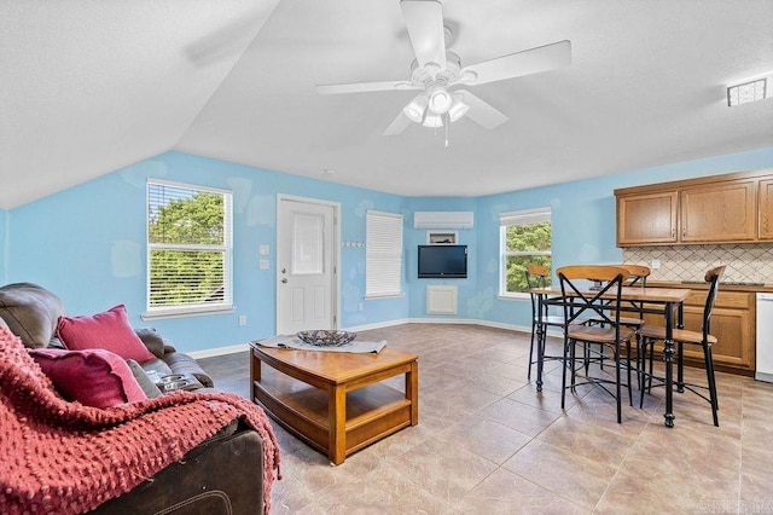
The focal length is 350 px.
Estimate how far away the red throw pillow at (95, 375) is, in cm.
95.2
